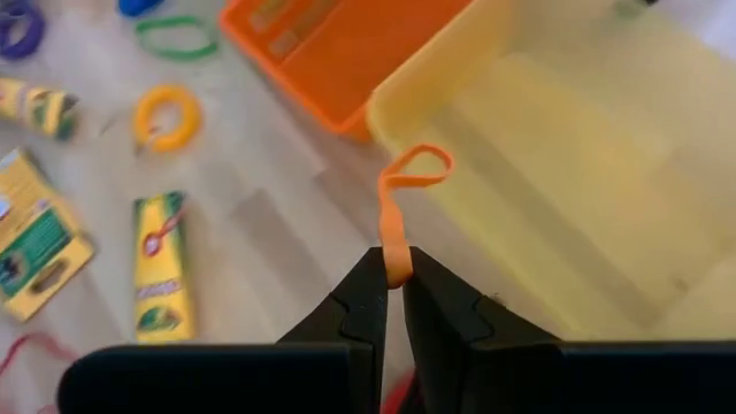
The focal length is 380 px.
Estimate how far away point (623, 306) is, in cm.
19.9
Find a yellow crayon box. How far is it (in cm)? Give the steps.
Position in the image: (165, 312)
Edges: (135, 269), (185, 266)
Size in pixels = sqrt((185 - 135)^2 + (269 - 266)^2) = 50 px
True size ≈ 3.2 cm
Depth = focal length * true size / size in pixels = 380 * 3.2 / 50 = 24.3 cm
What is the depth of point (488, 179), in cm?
22.6
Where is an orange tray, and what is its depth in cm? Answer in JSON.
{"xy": [328, 45], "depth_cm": 26.2}
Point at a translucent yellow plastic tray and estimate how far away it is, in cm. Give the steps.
Position in the image: (573, 97)
Edges: (482, 245), (698, 41)
Size in pixels = sqrt((698 - 482)^2 + (245 - 41)^2) = 297 px
True size ≈ 17.6 cm
Depth = focal length * true size / size in pixels = 380 * 17.6 / 297 = 22.5 cm
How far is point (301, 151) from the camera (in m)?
0.25
